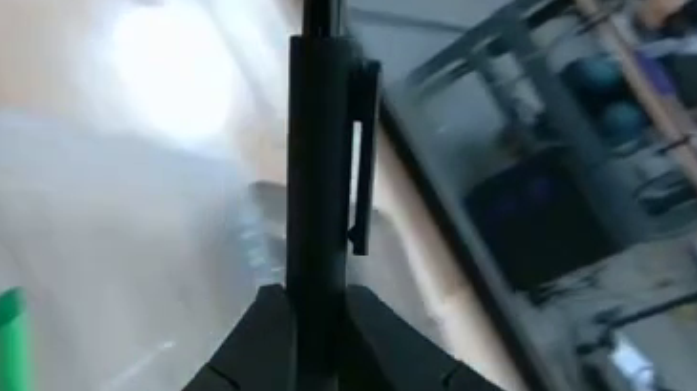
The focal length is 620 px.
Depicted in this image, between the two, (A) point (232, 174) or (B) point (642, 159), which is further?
(B) point (642, 159)

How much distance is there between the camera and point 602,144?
2961mm

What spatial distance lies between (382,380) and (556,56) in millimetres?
3290

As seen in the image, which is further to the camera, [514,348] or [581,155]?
[581,155]

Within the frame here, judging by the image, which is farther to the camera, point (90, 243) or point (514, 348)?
point (514, 348)

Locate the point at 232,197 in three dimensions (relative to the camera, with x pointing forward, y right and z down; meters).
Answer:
(0.320, -0.061, 0.001)

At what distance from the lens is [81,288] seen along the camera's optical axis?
237 mm

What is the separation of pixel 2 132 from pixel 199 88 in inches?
5.30

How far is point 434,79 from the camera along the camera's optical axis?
345.4cm

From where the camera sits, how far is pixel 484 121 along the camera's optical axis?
3.408 meters

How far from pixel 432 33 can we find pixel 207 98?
3271 mm

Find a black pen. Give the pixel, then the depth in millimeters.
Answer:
(317, 161), 95 millimeters

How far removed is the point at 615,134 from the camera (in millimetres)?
2987

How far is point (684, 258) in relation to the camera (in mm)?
3587

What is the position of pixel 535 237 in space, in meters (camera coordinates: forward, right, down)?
(2.918, 0.829, 0.191)

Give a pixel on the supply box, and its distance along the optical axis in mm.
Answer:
(100, 287), 245 mm

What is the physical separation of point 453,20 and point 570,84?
31.87 inches

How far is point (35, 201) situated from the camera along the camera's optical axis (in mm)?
239

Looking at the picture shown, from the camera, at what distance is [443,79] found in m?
3.430
